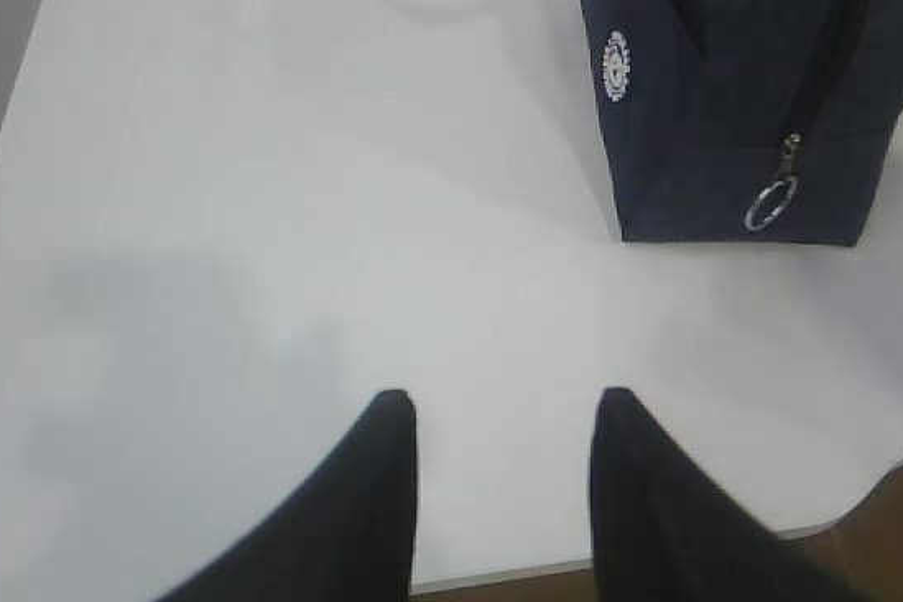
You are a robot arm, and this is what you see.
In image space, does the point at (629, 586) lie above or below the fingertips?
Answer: below
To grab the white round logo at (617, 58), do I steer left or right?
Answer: right
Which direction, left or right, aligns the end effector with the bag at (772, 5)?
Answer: right
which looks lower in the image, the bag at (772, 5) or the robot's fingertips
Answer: the robot's fingertips
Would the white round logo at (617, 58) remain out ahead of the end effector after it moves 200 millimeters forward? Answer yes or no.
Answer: yes
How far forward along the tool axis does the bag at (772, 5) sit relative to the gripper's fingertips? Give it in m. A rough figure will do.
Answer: around 0.25 meters
